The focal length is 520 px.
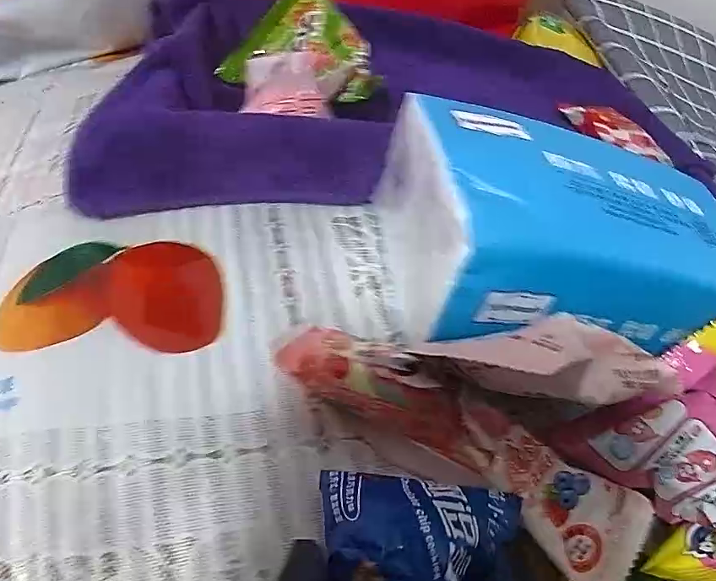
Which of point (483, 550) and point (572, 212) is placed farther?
point (572, 212)

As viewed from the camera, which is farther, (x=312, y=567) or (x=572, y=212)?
(x=572, y=212)

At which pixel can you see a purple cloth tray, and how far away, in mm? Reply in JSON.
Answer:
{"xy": [214, 158], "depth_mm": 189}

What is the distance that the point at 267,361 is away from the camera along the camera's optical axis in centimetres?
15.7

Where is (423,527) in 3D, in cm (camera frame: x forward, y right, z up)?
(9.8, 1.3, -4.8)

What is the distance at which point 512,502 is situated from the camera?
0.11 metres

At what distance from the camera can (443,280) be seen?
146 mm

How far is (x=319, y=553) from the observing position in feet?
0.32

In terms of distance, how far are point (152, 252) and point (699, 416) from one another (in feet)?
0.60

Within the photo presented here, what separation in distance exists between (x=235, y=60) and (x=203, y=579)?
25.5 cm

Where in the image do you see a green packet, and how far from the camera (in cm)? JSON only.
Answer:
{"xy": [304, 35], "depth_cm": 25.0}

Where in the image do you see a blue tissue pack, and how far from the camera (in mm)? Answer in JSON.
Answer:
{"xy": [566, 224], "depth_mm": 142}

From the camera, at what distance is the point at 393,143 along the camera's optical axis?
0.20 m

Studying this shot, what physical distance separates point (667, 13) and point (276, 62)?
484 millimetres

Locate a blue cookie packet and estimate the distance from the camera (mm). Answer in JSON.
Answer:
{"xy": [406, 554], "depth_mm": 95}

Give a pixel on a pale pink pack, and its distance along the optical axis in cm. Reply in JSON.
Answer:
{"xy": [563, 359], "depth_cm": 11.9}

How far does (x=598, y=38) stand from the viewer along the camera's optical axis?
396 mm

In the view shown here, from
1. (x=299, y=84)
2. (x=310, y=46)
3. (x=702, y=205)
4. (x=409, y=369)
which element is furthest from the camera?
(x=310, y=46)

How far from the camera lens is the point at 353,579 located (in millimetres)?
94

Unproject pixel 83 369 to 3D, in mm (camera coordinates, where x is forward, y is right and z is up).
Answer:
(141, -83, -19)

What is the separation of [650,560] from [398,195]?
0.15 metres

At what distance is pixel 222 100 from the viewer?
0.24 meters
